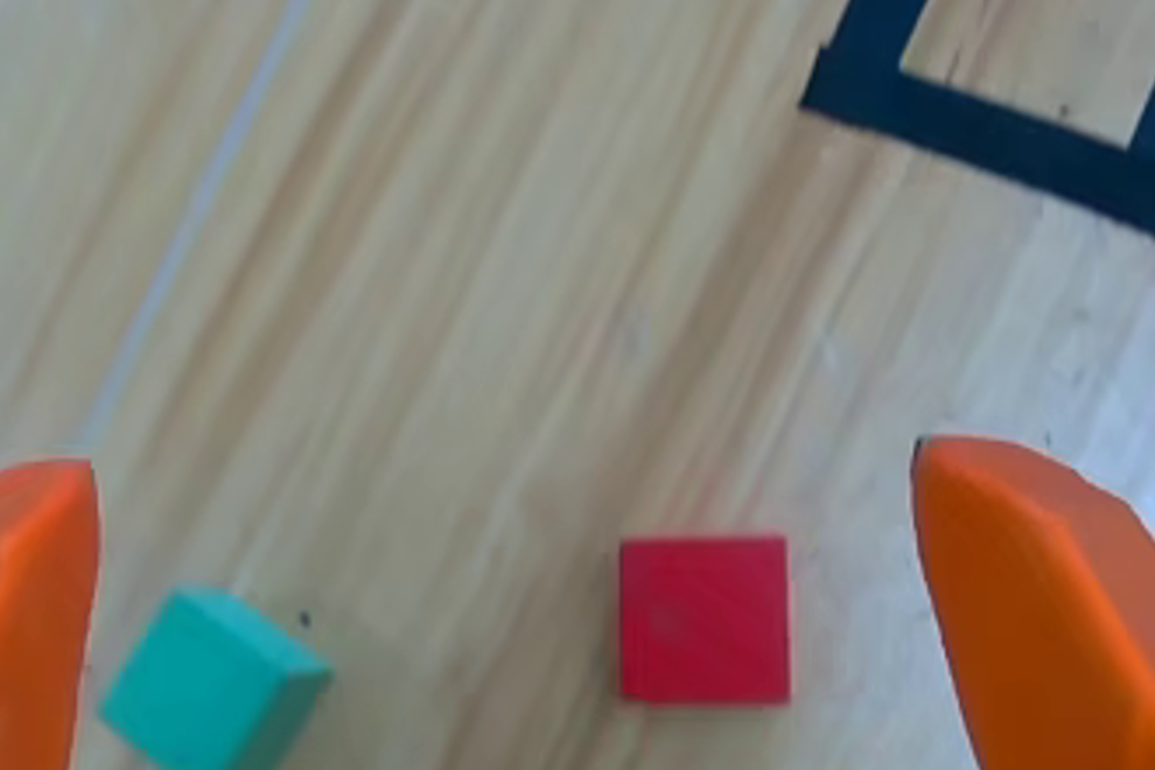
What's the red cube at x=701, y=596's width (inches)? Leave out the unit. -> 1.5
How far from the camera would you say the black tape is (inches)? Leave out the unit. -> 14.0
